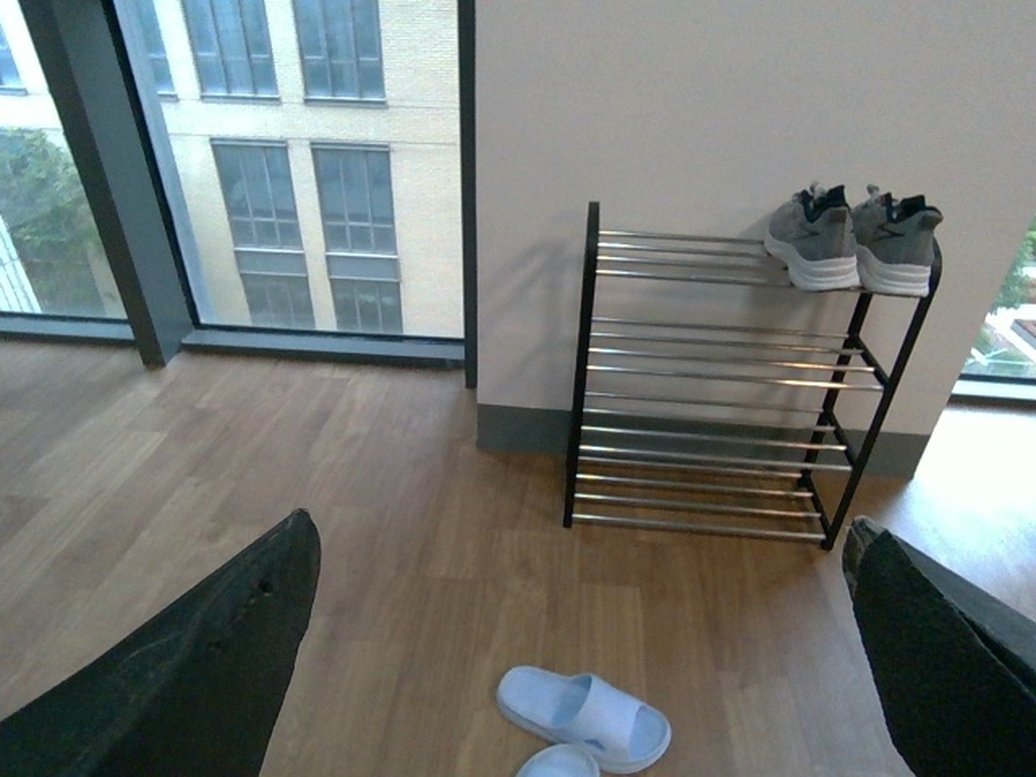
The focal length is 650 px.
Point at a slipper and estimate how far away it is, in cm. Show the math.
Location: (583, 719)
Edges: (570, 741), (601, 679)
Apparent span = sqrt((601 - 570)^2 + (741 - 679)^2) = 69 px
Physical span ≈ 8.1 cm
Depth = focal length * physical span / apparent span = 650 * 8.1 / 69 = 76.3 cm
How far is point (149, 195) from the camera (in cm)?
156.3
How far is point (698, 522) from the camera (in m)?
1.111
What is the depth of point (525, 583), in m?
0.998
